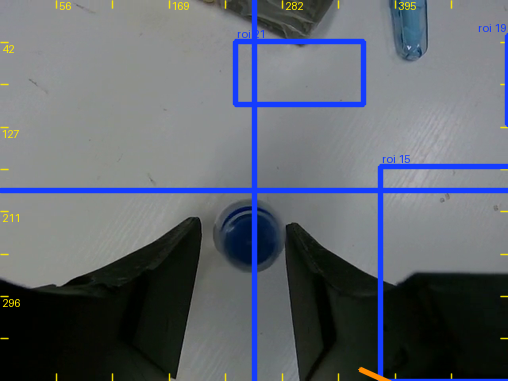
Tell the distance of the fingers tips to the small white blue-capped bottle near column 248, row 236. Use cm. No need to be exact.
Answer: Approximately 2 centimeters
